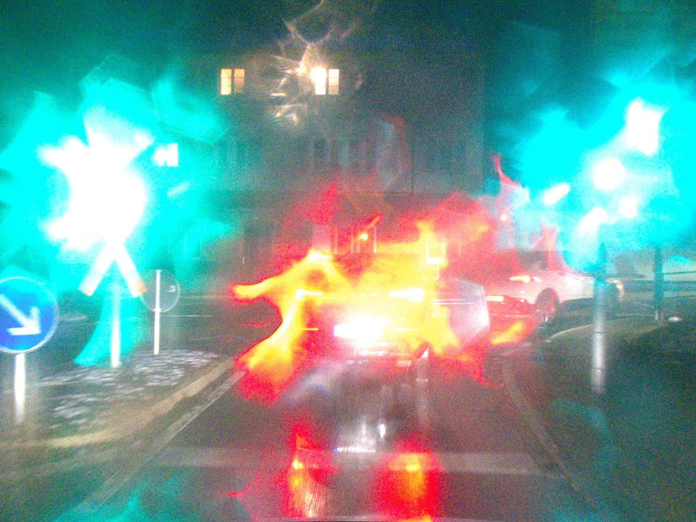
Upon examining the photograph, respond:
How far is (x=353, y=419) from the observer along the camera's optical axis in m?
8.15

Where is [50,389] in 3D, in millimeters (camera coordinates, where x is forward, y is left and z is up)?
(7943, 3385, -1391)

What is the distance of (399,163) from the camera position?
30310 millimetres

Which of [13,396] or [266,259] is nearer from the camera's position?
[13,396]

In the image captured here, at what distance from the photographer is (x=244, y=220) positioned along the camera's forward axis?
3085 centimetres

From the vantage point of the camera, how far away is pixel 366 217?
30531 mm

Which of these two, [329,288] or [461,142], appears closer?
[329,288]

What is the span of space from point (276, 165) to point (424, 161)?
649cm

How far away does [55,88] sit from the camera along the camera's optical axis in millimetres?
18091

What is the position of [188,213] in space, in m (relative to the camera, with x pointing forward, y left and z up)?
(30.89, 7.06, 1.98)

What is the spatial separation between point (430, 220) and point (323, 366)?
73.3ft

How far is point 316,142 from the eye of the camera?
30638 millimetres

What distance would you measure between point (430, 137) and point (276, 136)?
6713 millimetres

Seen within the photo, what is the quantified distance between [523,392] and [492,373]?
4.17ft

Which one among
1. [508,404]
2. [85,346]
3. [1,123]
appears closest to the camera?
[85,346]

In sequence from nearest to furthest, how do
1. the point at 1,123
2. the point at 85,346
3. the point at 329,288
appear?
1. the point at 85,346
2. the point at 329,288
3. the point at 1,123

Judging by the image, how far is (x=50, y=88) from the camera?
17996 millimetres

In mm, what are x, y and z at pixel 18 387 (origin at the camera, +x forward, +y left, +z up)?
(7596, 3583, -1315)

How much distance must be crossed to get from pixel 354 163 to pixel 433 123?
3874 mm

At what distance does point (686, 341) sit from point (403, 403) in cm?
915

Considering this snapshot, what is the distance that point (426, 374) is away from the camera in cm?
839

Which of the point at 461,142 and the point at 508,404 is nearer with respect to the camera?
the point at 508,404

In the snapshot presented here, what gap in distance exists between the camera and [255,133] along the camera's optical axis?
30703 mm
